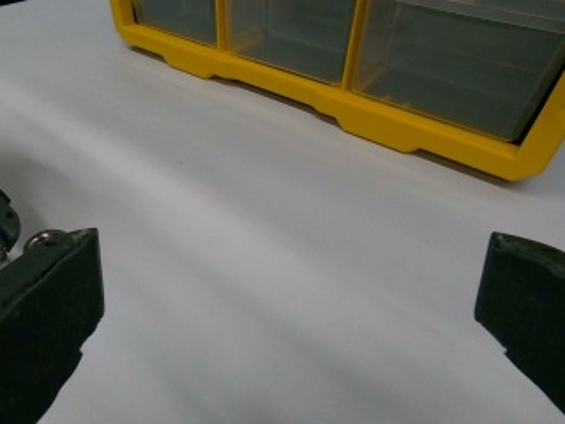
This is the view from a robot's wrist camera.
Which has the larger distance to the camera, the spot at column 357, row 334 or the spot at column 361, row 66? The spot at column 361, row 66, I'd say.
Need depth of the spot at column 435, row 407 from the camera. Roughly 152 millimeters.
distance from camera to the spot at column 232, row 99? I'd estimate 323 millimeters.
